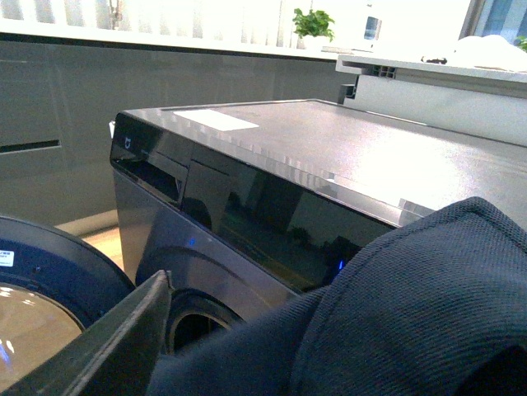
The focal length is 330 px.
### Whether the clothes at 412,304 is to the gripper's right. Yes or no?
Yes

